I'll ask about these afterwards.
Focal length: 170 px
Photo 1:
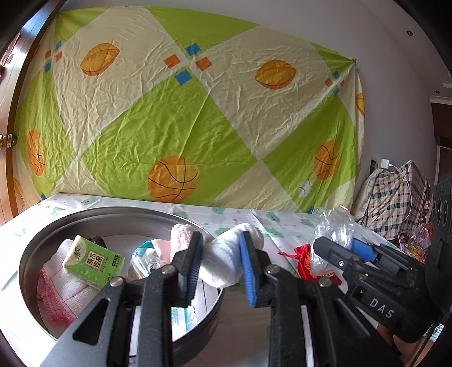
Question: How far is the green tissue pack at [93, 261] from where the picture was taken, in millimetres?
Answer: ~143 mm

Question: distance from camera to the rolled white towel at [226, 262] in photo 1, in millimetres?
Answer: ~109 mm

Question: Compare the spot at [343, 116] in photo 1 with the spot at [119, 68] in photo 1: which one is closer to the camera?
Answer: The spot at [119, 68] in photo 1

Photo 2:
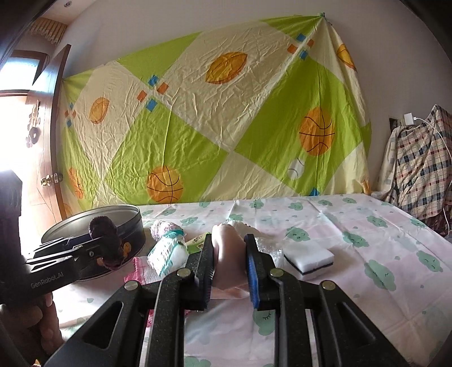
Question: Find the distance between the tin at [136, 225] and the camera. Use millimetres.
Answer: ~304 mm

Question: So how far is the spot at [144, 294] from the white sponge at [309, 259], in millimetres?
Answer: ~193 mm

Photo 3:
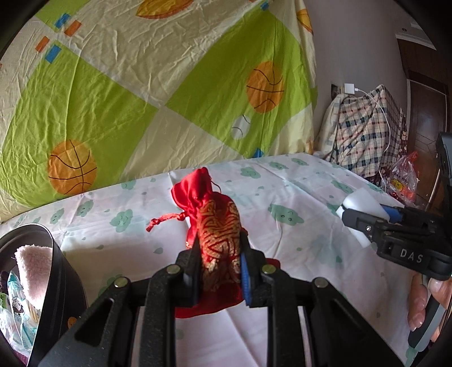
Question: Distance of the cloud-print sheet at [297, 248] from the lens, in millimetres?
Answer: ~202 mm

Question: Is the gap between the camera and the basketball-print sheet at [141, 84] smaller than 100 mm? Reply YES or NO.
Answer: NO

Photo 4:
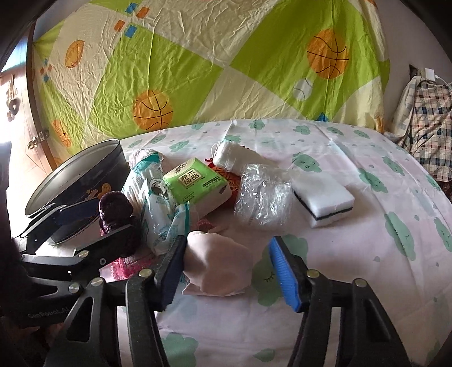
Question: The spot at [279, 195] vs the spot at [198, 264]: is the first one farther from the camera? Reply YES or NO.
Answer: YES

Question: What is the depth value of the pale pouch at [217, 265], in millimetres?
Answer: ~99 mm

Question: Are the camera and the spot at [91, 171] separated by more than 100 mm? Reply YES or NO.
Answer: YES

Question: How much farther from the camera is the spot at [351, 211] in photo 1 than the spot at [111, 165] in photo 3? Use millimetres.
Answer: 303 mm

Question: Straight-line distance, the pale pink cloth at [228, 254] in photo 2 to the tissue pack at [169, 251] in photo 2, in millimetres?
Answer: ~115 mm

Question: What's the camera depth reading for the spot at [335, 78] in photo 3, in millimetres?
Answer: ~513 mm

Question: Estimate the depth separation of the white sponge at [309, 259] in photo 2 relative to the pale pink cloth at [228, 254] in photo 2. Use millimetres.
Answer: ~92 mm

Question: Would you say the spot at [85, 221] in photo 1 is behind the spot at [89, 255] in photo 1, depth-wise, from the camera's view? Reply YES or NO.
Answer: YES

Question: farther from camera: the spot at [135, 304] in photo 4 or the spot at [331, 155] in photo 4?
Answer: The spot at [331, 155] in photo 4

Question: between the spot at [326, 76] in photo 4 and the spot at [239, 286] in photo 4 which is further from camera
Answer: The spot at [326, 76] in photo 4

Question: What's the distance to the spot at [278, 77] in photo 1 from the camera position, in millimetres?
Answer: ~433 mm

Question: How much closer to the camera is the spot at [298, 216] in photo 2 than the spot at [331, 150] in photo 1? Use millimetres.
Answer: 153 mm

